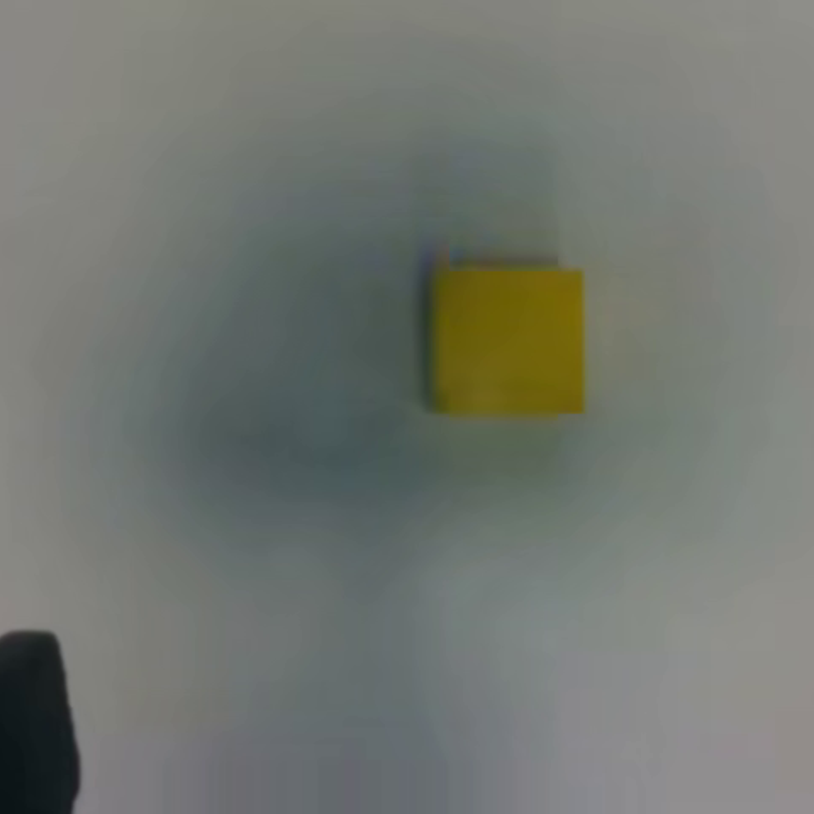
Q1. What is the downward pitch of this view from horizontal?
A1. Approx. 89 deg.

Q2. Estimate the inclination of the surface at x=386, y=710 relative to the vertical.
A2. Approx. 90 deg.

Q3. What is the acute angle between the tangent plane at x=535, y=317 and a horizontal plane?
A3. Approx. 2 deg.

